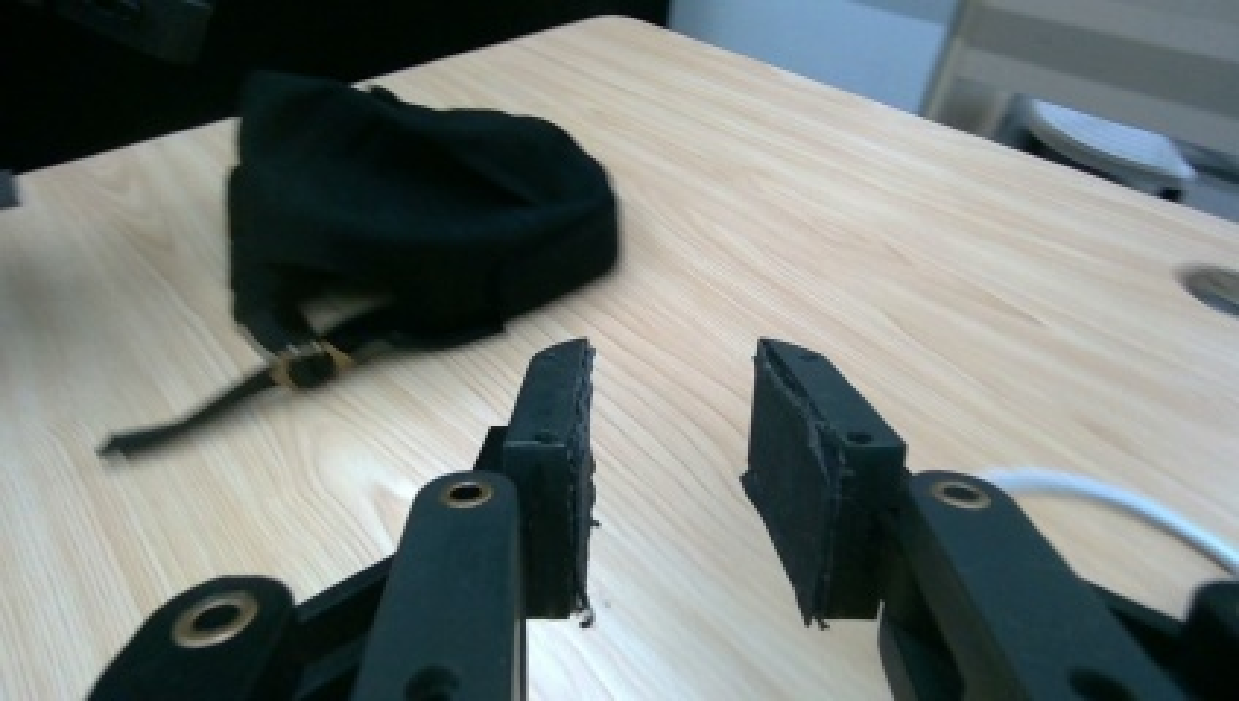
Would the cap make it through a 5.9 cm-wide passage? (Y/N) N.
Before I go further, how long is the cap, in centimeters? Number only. 17.3
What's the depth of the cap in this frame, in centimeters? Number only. 27.4
